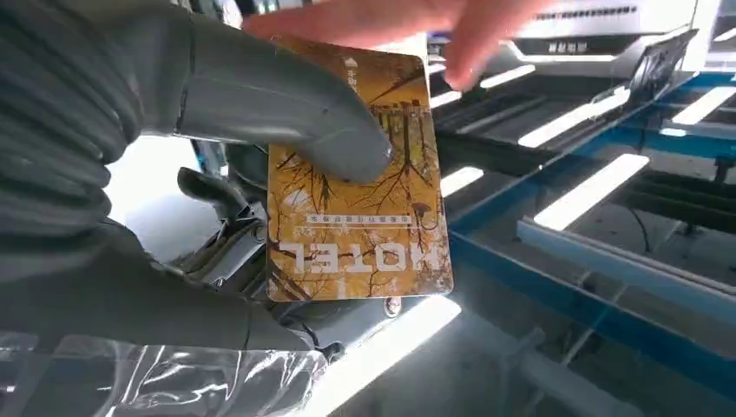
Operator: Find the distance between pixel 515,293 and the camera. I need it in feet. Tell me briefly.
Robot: 7.4 ft.
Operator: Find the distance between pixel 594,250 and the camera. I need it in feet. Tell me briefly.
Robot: 7.2 ft.
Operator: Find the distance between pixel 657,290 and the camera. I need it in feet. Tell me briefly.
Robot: 6.5 ft.
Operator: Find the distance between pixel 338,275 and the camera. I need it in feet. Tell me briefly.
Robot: 0.3 ft.
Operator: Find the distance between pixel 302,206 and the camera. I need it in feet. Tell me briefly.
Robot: 0.3 ft.
